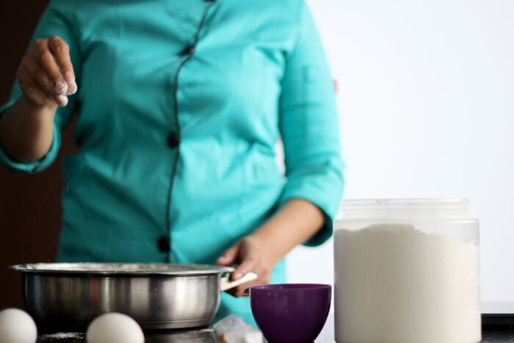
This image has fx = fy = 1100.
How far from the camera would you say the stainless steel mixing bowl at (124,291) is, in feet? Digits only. 4
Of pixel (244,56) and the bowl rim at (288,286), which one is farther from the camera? pixel (244,56)
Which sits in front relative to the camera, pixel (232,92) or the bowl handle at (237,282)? bowl handle at (237,282)
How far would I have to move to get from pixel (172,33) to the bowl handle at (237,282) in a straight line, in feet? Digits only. 2
